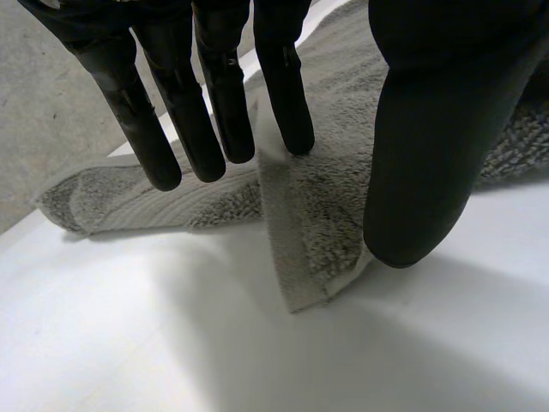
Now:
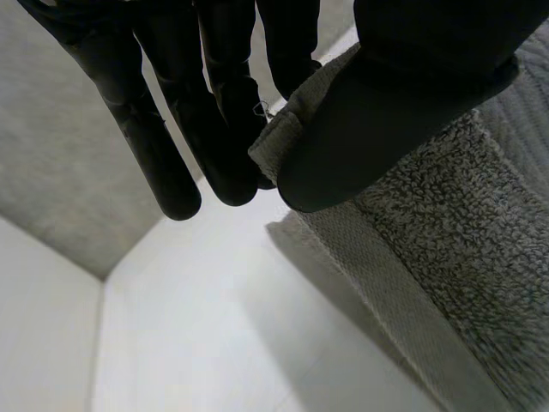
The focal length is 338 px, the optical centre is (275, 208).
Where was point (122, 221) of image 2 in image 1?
out of view
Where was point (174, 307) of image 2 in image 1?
out of view
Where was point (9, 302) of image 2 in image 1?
out of view
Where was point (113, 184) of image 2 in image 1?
out of view
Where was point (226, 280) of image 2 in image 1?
[30, 301]
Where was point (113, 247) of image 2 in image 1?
out of view
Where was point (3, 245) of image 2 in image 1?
out of view
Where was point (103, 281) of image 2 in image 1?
out of view
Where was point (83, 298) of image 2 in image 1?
out of view
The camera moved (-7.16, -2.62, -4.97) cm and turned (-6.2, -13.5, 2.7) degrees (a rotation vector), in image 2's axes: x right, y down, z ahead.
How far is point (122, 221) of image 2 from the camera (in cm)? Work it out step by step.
Same point in image 1: out of view, so can't triangulate
Depth ≈ 66.5 cm
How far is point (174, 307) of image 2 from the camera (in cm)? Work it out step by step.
Same point in image 1: out of view, so can't triangulate
Depth ≈ 39.6 cm
